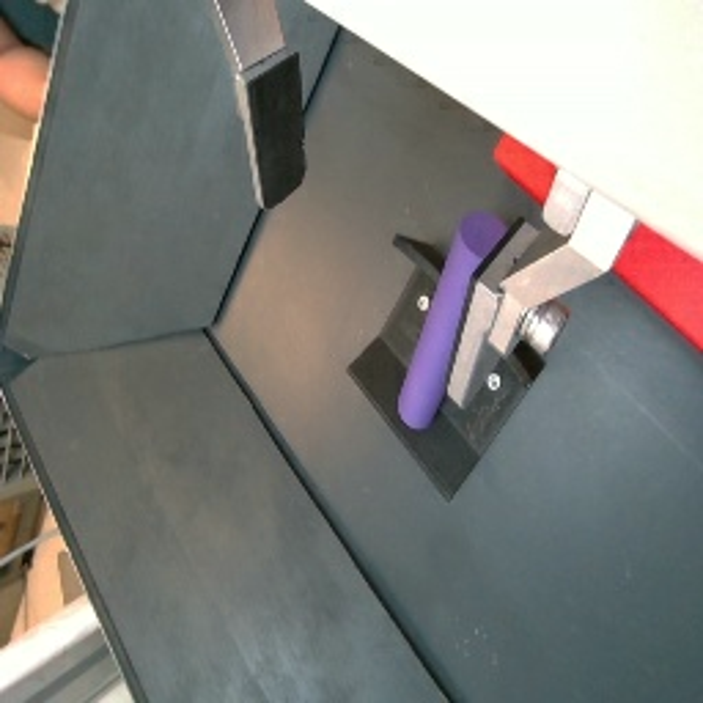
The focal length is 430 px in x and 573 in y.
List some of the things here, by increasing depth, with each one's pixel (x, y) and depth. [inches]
purple cylinder: [421, 394], 12.8 in
black plastic holder: [448, 451], 13.9 in

